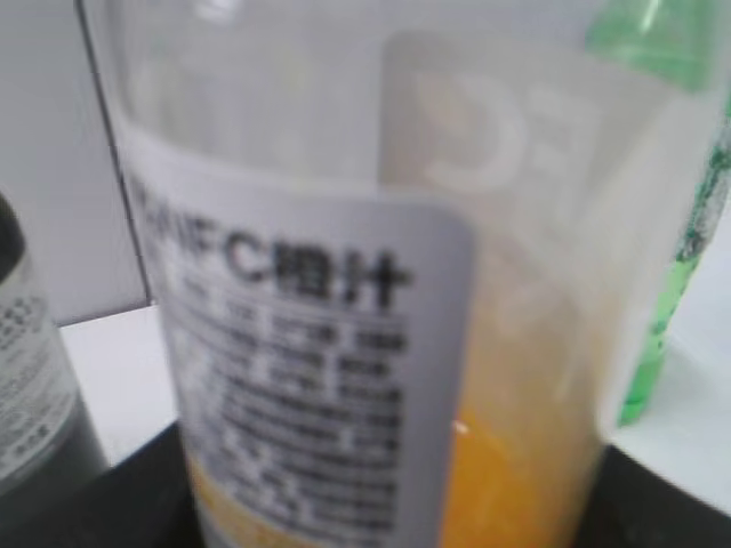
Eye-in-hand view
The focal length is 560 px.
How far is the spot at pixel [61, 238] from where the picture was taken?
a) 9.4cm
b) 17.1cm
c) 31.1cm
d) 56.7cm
c
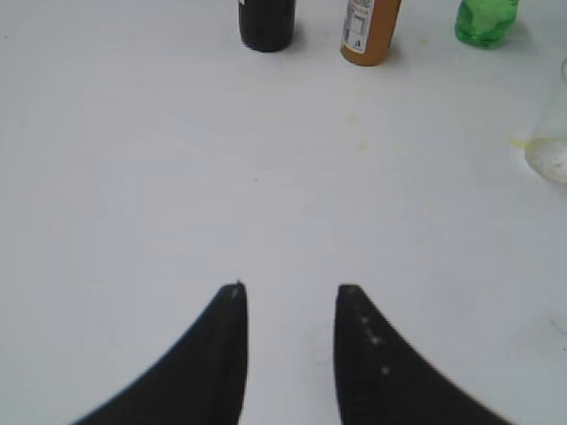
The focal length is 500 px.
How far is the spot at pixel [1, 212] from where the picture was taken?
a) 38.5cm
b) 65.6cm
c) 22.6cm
a
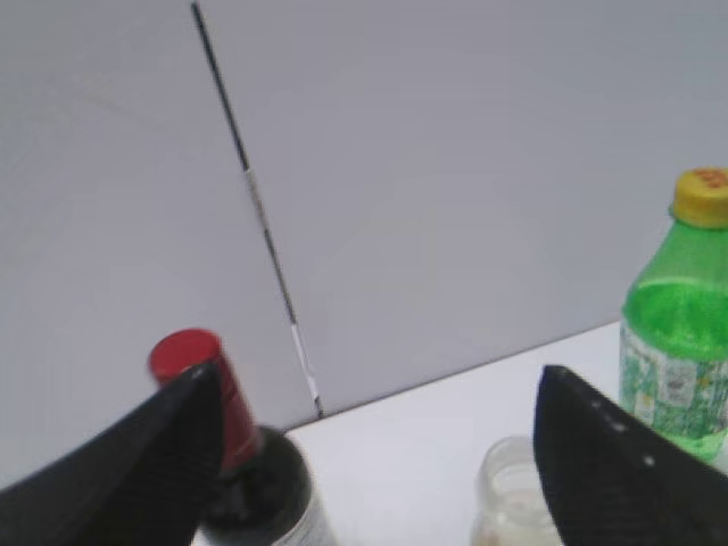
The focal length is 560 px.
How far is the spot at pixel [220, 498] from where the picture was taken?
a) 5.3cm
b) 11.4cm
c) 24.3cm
c
